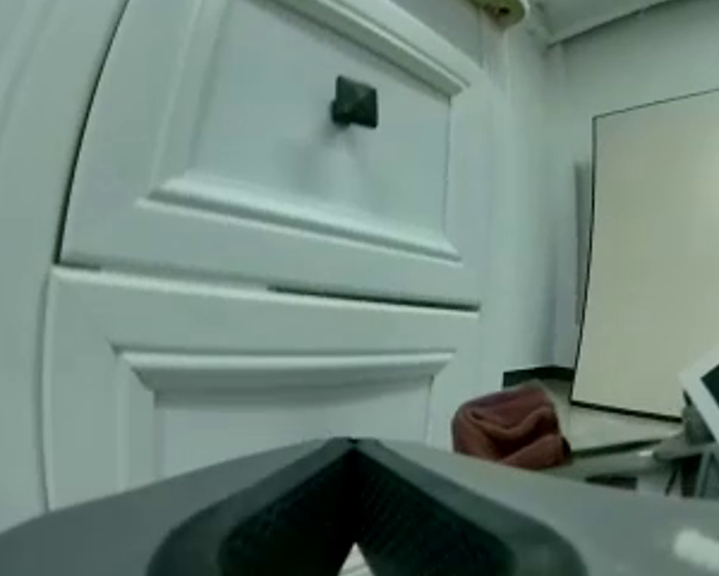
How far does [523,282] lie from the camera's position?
214.0 centimetres

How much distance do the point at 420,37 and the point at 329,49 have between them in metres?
0.09

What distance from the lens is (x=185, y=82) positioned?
0.16 meters

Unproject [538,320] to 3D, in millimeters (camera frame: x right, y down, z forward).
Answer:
(1168, 222, 2247)

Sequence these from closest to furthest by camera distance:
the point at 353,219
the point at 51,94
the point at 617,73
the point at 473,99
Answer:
1. the point at 51,94
2. the point at 353,219
3. the point at 473,99
4. the point at 617,73

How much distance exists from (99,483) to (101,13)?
229mm

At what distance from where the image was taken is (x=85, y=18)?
0.12 m

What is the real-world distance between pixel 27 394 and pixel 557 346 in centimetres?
267.5

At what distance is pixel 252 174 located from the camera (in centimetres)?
18.5

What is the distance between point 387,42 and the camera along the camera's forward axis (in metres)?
0.23

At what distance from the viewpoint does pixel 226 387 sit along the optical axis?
0.18 meters

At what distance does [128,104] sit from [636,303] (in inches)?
85.11

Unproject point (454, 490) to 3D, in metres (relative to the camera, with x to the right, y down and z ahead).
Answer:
(0.022, 0.048, 0.079)

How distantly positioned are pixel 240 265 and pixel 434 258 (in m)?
0.15

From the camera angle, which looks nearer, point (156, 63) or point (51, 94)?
point (51, 94)

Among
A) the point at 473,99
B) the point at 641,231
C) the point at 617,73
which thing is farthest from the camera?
the point at 617,73

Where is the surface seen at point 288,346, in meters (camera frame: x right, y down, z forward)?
(-0.038, 0.032, 0.194)

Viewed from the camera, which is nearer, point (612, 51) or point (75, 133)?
point (75, 133)

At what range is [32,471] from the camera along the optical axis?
0.389 feet

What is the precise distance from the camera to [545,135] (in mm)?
2362

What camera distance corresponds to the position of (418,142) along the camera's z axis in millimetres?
259

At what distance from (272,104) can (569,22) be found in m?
3.40
